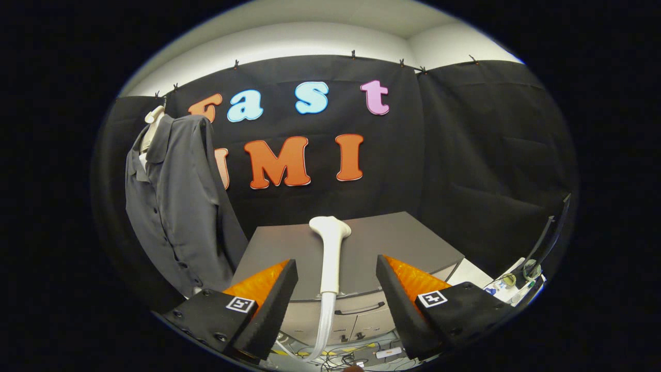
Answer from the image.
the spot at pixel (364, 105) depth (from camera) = 88 cm
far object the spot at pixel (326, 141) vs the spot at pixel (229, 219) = The spot at pixel (326, 141)
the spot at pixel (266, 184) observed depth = 93 cm
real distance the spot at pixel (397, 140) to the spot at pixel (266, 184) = 88 cm
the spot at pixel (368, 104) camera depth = 88 cm
